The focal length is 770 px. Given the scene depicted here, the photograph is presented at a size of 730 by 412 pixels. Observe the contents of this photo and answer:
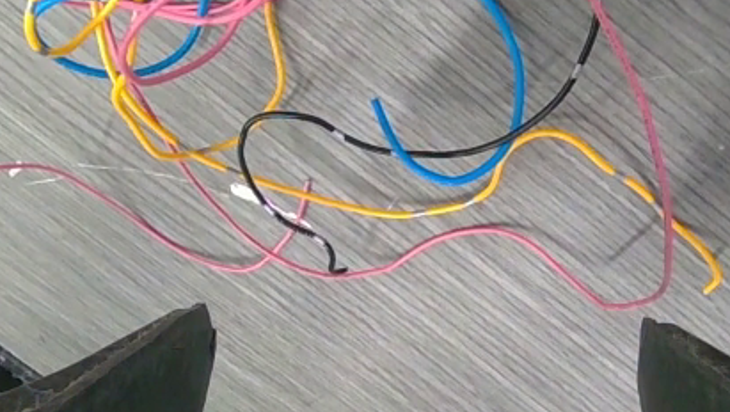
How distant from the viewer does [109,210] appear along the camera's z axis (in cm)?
24.3

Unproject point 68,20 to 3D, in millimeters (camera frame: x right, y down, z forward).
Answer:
(-76, -48, 210)

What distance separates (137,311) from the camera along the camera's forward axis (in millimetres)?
265

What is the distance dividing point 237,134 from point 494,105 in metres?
0.072

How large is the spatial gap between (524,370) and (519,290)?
28 millimetres

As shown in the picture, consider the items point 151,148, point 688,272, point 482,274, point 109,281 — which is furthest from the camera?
point 109,281

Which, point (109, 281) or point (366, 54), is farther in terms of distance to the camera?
point (109, 281)

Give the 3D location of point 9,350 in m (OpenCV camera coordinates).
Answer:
(-0.139, 0.057, 0.311)

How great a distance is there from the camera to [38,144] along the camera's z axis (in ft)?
0.788

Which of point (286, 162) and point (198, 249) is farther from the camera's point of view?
point (198, 249)

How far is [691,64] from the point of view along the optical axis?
0.493ft

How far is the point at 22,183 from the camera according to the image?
0.829 ft

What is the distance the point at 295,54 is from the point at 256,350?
0.107 metres

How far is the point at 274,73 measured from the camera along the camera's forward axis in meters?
0.192

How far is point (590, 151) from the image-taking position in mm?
163

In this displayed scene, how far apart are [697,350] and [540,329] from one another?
85 millimetres

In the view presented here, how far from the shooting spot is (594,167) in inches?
6.71

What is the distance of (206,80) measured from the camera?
0.202 meters

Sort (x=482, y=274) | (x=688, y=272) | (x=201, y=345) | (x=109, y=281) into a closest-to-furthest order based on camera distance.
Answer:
(x=201, y=345) → (x=688, y=272) → (x=482, y=274) → (x=109, y=281)

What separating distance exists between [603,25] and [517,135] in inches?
1.09

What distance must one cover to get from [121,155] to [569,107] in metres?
0.130

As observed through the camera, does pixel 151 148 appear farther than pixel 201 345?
Yes

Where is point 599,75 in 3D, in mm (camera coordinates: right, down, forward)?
(49, -27, 159)
